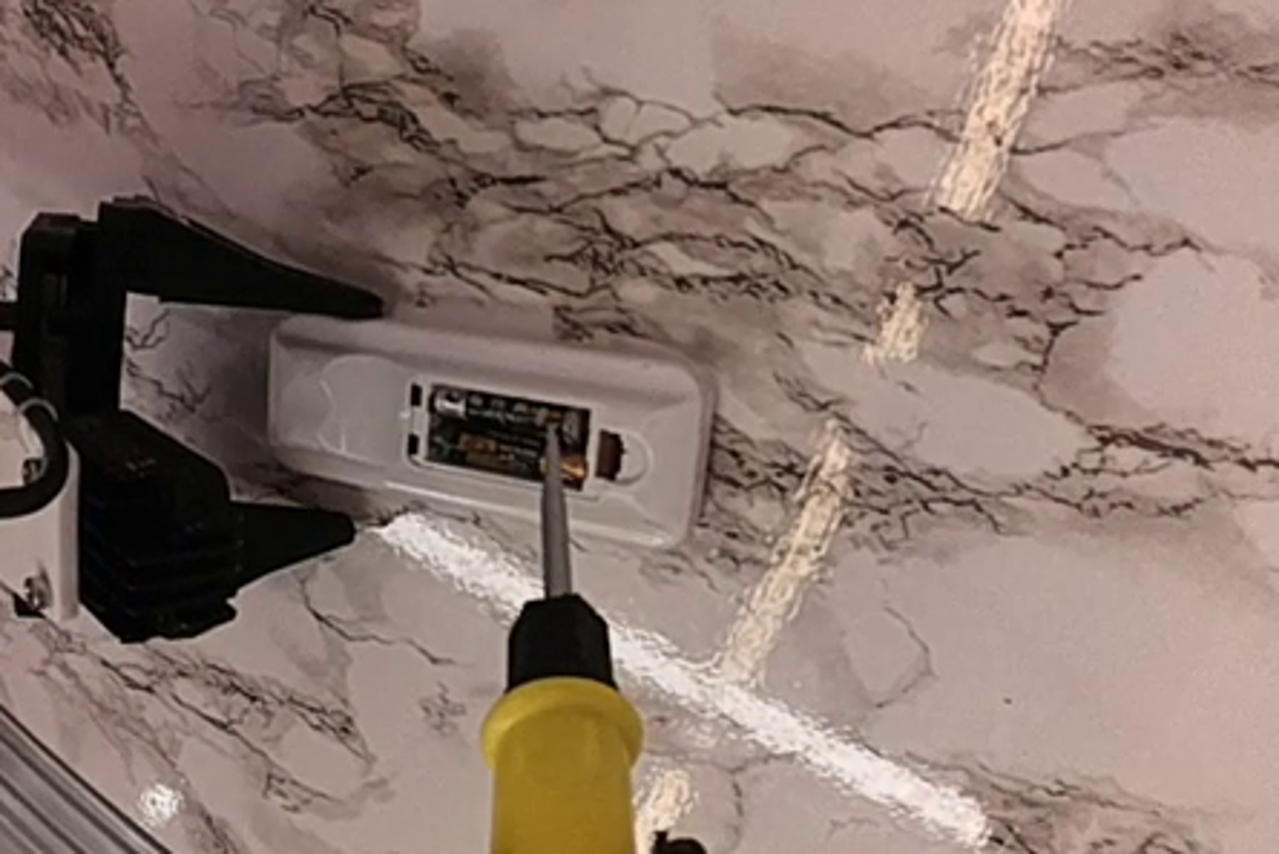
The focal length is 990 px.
Can you see whether the remote at <331, 415> or the yellow-handled screwdriver at <561, 803> is farther from the camera?
the remote
Hey, how wide's the remote at <331, 415>?
around 1.9 in
How far apart, point to point, are the yellow-handled screwdriver at <561, 803> and the remote at <331, 415>?
around 7.7 in
